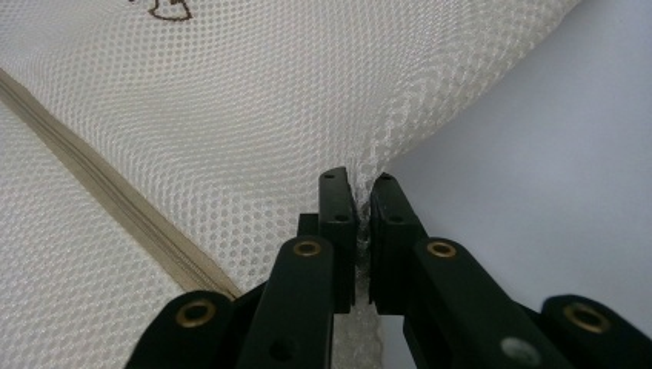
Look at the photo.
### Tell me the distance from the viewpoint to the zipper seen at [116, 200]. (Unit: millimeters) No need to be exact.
159 millimeters from the camera.

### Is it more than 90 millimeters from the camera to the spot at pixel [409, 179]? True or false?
True.

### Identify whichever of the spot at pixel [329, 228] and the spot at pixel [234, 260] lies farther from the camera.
The more distant is the spot at pixel [234, 260].

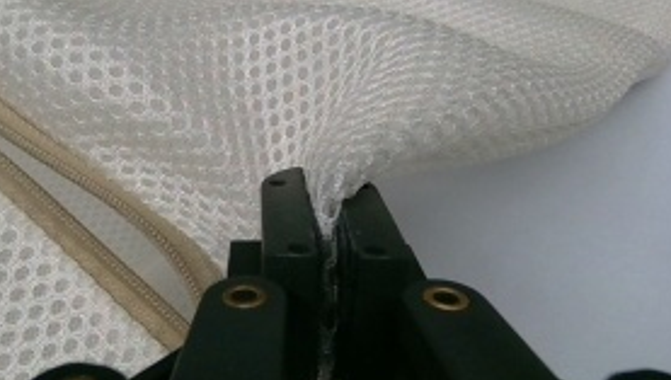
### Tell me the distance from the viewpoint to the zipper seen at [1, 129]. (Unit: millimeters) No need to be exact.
148 millimeters from the camera.

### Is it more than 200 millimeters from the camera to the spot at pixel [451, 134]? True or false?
False.

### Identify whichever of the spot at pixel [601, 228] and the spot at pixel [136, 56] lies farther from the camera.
The more distant is the spot at pixel [601, 228].

